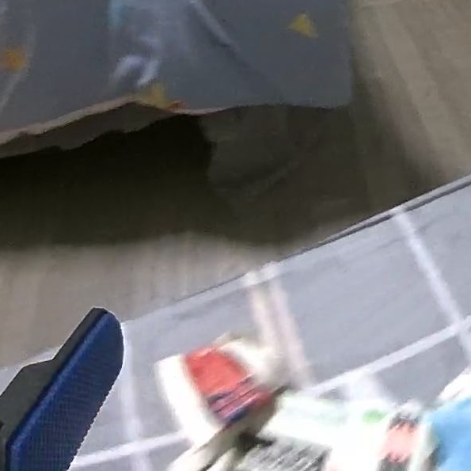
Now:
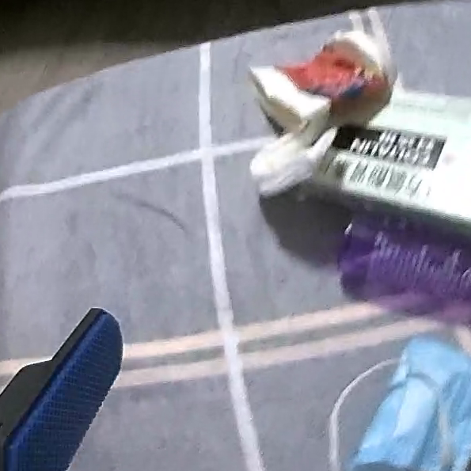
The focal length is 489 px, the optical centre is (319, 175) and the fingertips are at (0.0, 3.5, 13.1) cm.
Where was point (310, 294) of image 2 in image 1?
out of view
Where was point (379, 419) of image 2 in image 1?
out of view
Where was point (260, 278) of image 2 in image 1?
out of view
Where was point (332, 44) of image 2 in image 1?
[223, 347]
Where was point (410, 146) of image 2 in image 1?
[301, 454]
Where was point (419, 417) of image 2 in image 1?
out of view
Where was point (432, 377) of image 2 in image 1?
out of view
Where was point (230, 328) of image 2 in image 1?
out of view
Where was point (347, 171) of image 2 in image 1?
out of view
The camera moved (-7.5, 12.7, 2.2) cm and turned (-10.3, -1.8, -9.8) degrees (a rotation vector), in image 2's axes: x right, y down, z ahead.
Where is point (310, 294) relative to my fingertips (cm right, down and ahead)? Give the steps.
Match in image 1: out of view, so can't triangulate
Depth ≈ 24.6 cm
Right of the camera = (x - centre x) × depth / focal length = (310 - 319) × 24.6 / 489 = -0.5 cm
Down from the camera = (y - centre y) × depth / focal length = (294 - 175) × 24.6 / 489 = 6.0 cm
Offset = (right, down, depth) - fingertips = (-0.5, 6.0, 24.6) - (0.0, 3.5, 13.1) = (-0.5, 2.5, 11.5) cm
Would the fingertips close on that exact spot? no
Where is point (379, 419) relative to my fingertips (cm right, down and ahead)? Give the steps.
Match in image 1: out of view, so can't triangulate
Depth ≈ 18.1 cm
Right of the camera ≈ 2.5 cm
Down from the camera ≈ 10.0 cm
Offset = (right, down, depth) - fingertips = (2.5, 10.0, 18.1) - (0.0, 3.5, 13.1) = (2.5, 6.5, 5.0) cm
Would the fingertips close on that exact spot? no
